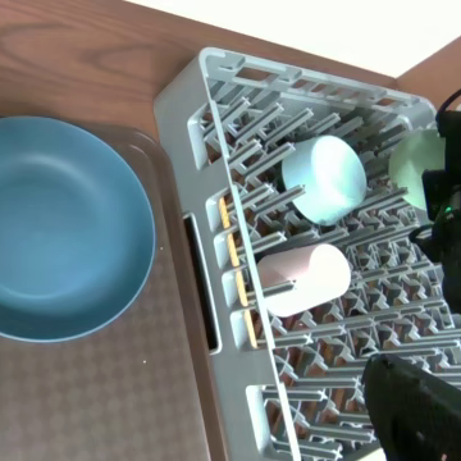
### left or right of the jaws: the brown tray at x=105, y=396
left

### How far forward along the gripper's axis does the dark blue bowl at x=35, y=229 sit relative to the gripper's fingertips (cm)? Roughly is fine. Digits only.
28

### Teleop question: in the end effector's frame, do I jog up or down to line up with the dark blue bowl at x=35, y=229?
down

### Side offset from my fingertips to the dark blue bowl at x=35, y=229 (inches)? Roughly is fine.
left 5

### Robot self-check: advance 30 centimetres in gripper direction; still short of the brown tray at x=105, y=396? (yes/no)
No

